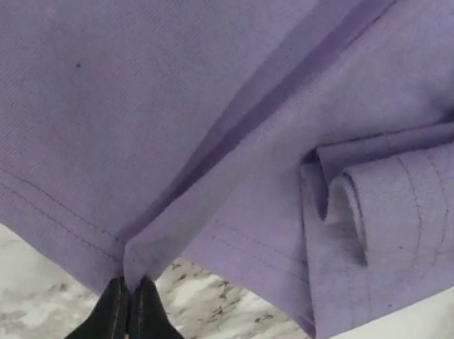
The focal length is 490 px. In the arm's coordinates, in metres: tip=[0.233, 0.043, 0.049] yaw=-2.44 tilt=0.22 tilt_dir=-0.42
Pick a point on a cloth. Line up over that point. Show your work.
Cloth: pixel (304, 108)
Going straight down, the gripper lands at: (138, 266)
Gap right in the picture ≈ 0.047 m
Gap up in the picture ≈ 0.045 m
Picture right, in the arm's axes = (cos(yaw), sin(yaw)) = (cos(-2.44), sin(-2.44)) = (-0.764, -0.645)
Picture up, in the arm's axes = (-sin(yaw), cos(yaw)) = (0.645, -0.764)
Move = gap right · picture right + gap up · picture up = 0.047 · (-0.764, -0.645) + 0.045 · (0.645, -0.764) = (-0.007, -0.065) m
Target = tip + move = (0.233, 0.043) + (-0.007, -0.065) = (0.226, -0.022) m
Distance to move = √((-0.007)² + (-0.065)²) = 0.065 m
Already lined up (within 0.02 m)? 0.065 ≥ 0.02, so no
